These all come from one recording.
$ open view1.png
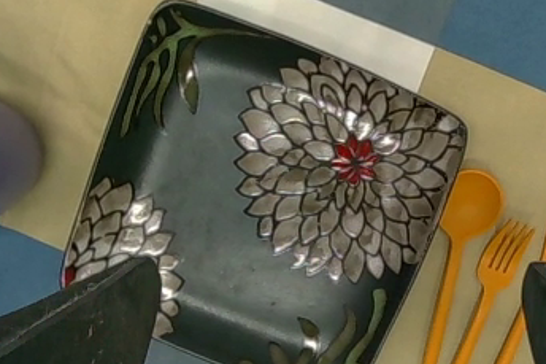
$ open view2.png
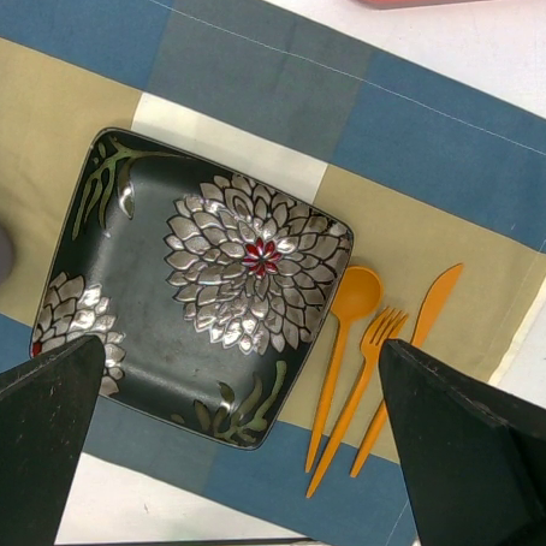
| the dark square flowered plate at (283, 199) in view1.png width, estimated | 19.4cm |
